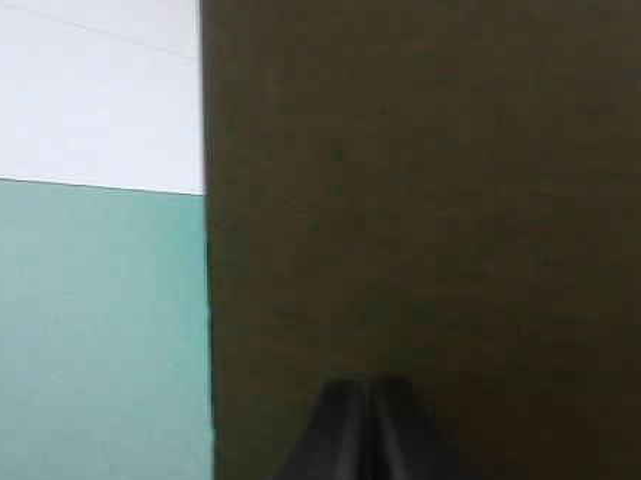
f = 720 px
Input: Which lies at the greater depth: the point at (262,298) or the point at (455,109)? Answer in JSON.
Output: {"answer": "point at (262,298)"}
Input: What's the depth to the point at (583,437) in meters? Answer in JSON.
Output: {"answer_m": 0.101}
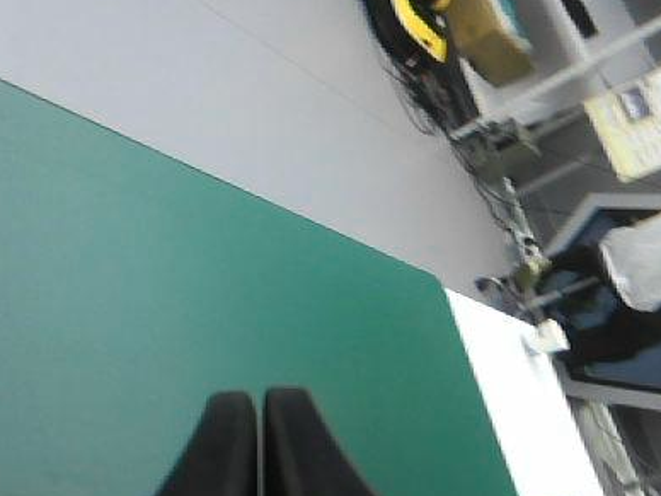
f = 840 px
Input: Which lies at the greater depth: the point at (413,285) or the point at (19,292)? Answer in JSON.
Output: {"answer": "point at (413,285)"}
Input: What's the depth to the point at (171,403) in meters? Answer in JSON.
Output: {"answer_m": 0.571}
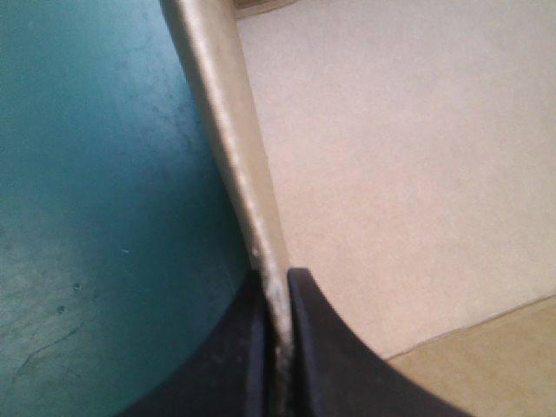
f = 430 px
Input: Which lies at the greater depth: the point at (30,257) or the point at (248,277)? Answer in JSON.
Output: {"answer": "point at (30,257)"}
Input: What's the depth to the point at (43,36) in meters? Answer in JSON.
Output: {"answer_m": 0.210}
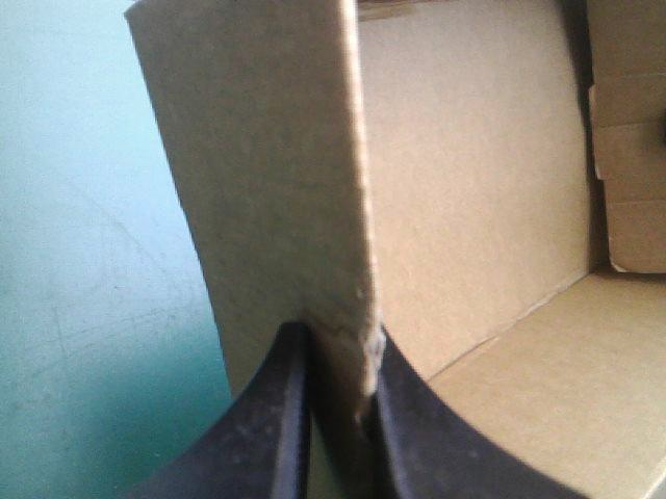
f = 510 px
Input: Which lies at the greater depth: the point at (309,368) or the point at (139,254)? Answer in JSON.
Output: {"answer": "point at (139,254)"}
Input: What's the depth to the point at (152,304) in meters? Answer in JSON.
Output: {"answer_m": 0.393}
